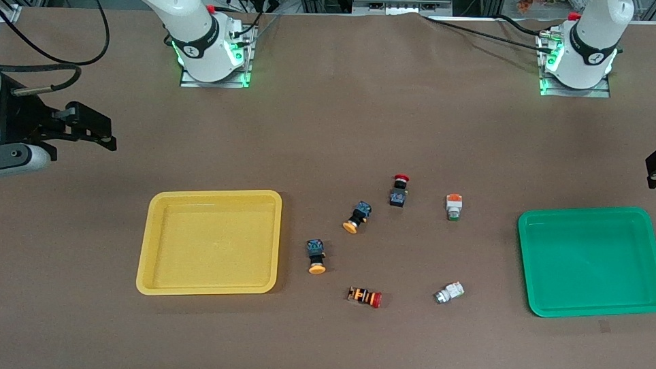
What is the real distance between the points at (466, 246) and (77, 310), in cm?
94.4
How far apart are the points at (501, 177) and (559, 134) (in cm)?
21.1
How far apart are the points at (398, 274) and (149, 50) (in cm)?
98.2
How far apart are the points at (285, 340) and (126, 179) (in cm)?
60.5
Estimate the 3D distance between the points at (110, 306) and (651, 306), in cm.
127.1
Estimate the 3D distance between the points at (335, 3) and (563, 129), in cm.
165.2
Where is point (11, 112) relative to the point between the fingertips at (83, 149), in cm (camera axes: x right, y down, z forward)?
2.7, -1.0, -15.7
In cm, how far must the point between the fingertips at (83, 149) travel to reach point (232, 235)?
46.4
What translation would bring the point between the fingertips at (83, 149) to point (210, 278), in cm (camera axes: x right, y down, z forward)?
2.4, 23.0, 40.9
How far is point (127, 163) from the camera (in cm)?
117.8
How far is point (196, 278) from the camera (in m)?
1.074
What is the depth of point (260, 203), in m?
1.136
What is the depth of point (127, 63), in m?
1.281
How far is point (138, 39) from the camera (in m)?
1.305
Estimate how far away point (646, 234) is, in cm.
109.3
